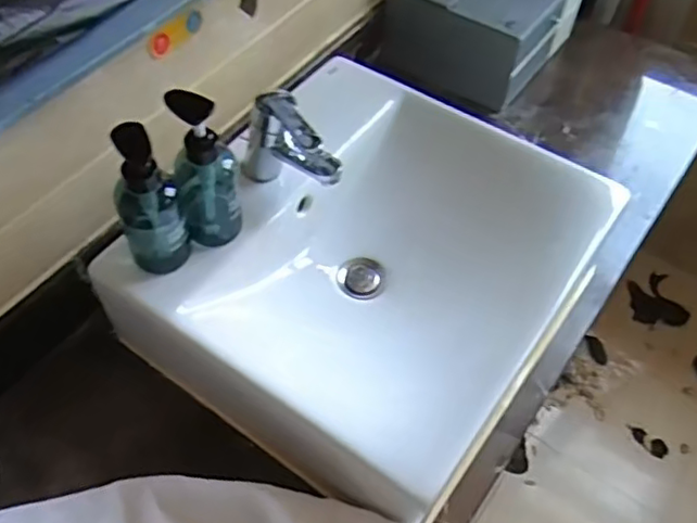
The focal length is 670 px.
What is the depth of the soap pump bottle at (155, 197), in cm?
72.6
